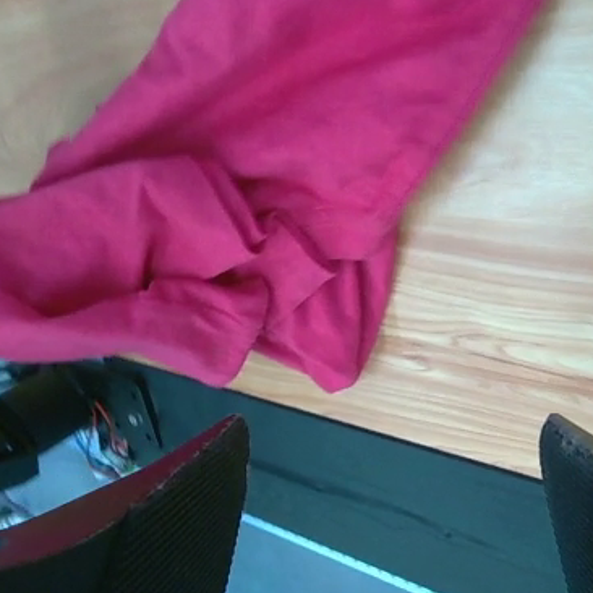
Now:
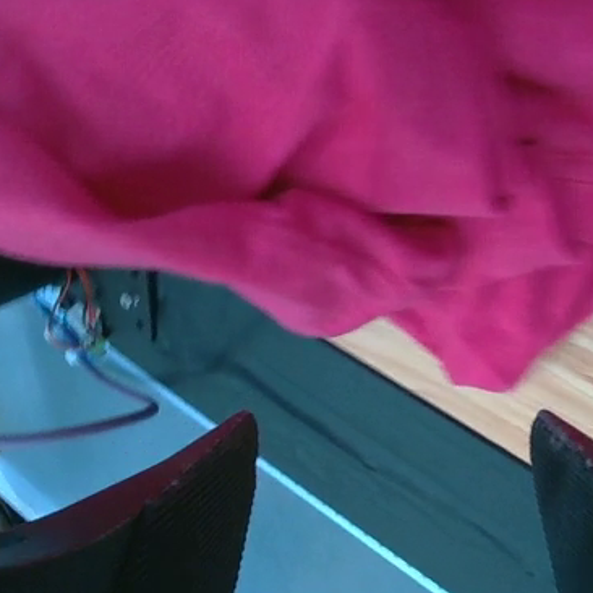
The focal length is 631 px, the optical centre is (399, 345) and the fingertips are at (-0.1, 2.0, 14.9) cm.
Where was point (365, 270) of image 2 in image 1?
[211, 314]
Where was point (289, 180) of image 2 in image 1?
[152, 275]
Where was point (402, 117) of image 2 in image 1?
[187, 218]
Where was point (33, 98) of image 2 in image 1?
[1, 269]
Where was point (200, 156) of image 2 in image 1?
[96, 274]
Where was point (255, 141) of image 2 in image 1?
[121, 257]
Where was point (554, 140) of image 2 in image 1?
[283, 205]
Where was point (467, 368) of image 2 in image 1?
[326, 376]
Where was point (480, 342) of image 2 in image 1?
[312, 349]
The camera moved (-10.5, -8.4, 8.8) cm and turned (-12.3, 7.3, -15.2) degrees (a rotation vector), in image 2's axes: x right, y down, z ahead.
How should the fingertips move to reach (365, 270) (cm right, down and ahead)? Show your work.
Same point in image 1: (211, 314)
Lens distortion: small
Corrected for the turn = (211, 314) rotated by (12.3, -7.3, 15.2) degrees = (145, 106)
Disparity in x = 145 - 365 = -220 px
Pixels from centre = 145 - 399 = -254 px
Depth = (focal length * move right - pixels from centre * move ahead) / disparity = (631 * (-10.5) - (-254) * 8.8) / (-220) = (-6625.5 - (-2235.2)) / (-220) = -4390.3 / (-220) = 20.0 cm
Right of the camera = (x - centre x) * depth / focal length = (365 - 399) * 20.0 / 631 = -1.1 cm
Down from the camera = (y - centre y) * depth / focal length = (270 - 345) * 20.0 / 631 = -2.4 cm
Offset = (right, down, depth) - fingertips = (-1.1, -2.4, 20.0) - (-0.1, 2.0, 14.9) = (-1.0, -4.4, 5.1) cm
Would the fingertips close on that exact spot? no
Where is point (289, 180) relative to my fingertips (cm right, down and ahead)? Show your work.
Same point in image 1: (152, 275)
Lens distortion: small
Corrected for the turn = (152, 275) rotated by (12.3, -7.3, 15.2) degrees = (86, 41)
Disparity in x = 86 - 289 = -203 px
Pixels from centre = 86 - 399 = -313 px
Depth = (focal length * move right - pixels from centre * move ahead) / disparity = (631 * (-10.5) - (-313) * 8.8) / (-203) = (-6625.5 - (-2754.4)) / (-203) = -3871.1 / (-203) = 19.1 cm
Right of the camera = (x - centre x) * depth / focal length = (289 - 399) * 19.1 / 631 = -3.3 cm
Down from the camera = (y - centre y) * depth / focal length = (180 - 345) * 19.1 / 631 = -5.0 cm
Offset = (right, down, depth) - fingertips = (-3.3, -5.0, 19.1) - (-0.1, 2.0, 14.9) = (-3.2, -7.0, 4.2) cm
Would the fingertips close on that exact spot? no
